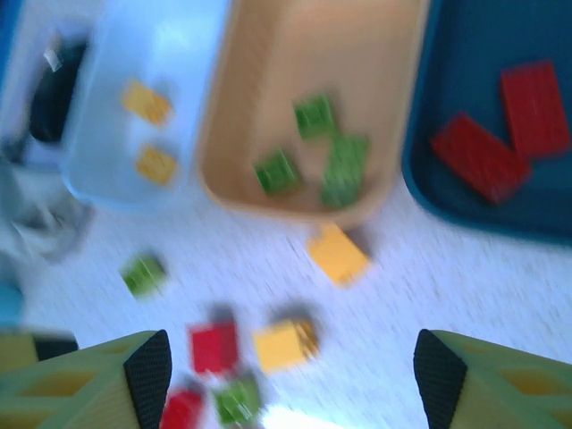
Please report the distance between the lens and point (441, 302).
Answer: ~26.4 centimetres.
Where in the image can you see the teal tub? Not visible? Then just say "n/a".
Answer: (465, 54)
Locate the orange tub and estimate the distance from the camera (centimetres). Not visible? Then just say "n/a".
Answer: (313, 54), 33.6 centimetres
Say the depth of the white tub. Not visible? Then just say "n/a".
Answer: ~41.0 centimetres.
